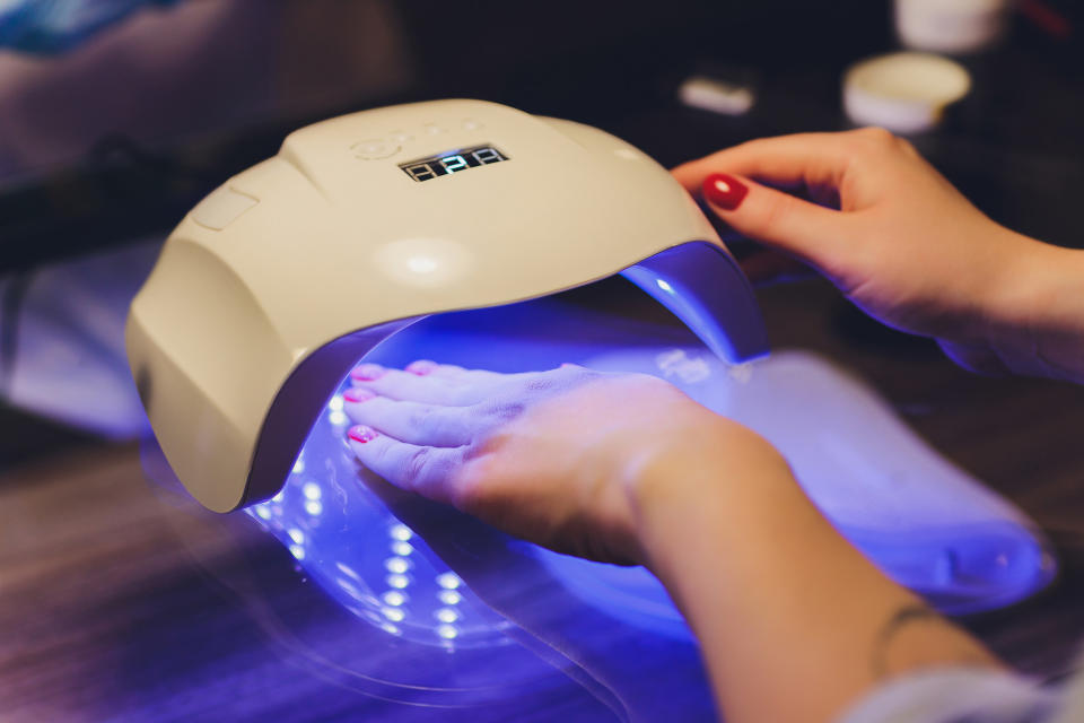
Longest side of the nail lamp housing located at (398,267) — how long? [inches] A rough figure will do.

8 inches

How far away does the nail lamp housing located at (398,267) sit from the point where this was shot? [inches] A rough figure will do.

17 inches

